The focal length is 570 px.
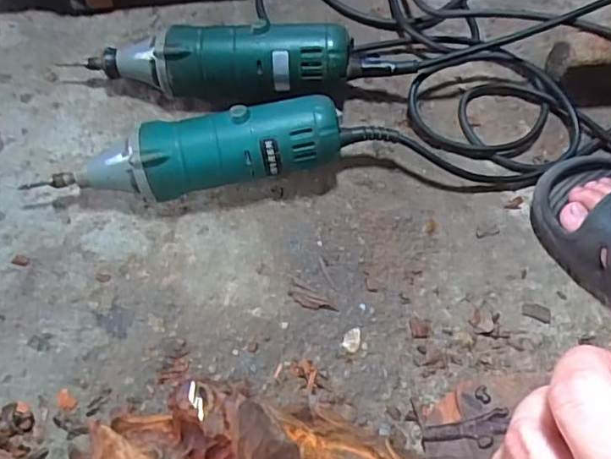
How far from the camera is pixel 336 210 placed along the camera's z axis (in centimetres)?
44.1

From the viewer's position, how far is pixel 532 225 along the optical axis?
454mm

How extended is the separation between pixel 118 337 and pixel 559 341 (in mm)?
313

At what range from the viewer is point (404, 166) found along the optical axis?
46.1cm

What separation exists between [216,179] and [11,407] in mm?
201

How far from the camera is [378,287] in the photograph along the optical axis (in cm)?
41.6

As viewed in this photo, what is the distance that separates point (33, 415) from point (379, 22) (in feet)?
1.39

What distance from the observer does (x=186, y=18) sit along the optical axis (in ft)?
1.70

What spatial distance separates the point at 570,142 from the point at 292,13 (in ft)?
0.89

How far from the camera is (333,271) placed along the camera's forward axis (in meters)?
0.42

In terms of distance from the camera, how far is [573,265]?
1.418 ft

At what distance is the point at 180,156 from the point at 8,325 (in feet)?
0.55

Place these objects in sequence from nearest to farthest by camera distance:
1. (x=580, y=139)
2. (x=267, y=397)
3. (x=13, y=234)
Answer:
(x=267, y=397) < (x=13, y=234) < (x=580, y=139)

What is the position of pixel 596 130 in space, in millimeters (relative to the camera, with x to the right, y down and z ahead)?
(246, -84, 483)

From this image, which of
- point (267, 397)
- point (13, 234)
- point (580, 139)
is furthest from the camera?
point (580, 139)

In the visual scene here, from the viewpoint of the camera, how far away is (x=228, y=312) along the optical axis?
40.5 cm

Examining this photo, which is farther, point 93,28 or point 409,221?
point 93,28

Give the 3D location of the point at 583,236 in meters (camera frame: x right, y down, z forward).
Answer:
(0.199, 0.005, 0.408)

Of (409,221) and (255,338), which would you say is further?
(409,221)

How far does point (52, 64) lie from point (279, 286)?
277 millimetres

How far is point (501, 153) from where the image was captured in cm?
47.5

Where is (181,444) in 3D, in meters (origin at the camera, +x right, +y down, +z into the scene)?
(-0.048, 0.084, 0.222)
